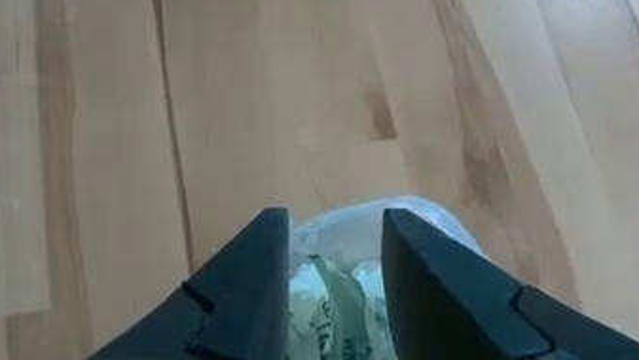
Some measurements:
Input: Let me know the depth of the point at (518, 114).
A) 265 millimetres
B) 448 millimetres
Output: A) 265 millimetres
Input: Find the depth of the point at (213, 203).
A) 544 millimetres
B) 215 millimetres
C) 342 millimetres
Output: B) 215 millimetres
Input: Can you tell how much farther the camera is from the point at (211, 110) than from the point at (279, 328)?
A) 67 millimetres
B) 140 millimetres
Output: B) 140 millimetres
